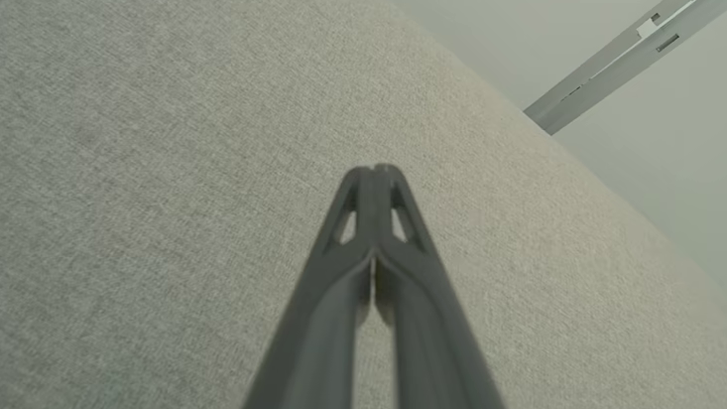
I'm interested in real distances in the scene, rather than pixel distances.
Tell me how far it is between the spot at (9,49) and the spot at (350,39).
Answer:
~20.3 cm
How far from the camera would you say the spot at (350,39) is?
Answer:
~32.1 cm
Which is farther out, the spot at (236,388) or the spot at (193,141)?
Answer:
The spot at (193,141)
which of the spot at (536,303) and the spot at (230,157) does the camera see from farther away
Answer:
The spot at (536,303)
Tell me how far into the scene the spot at (9,49) sits, measured from the camera.
Answer:
~17.0 cm
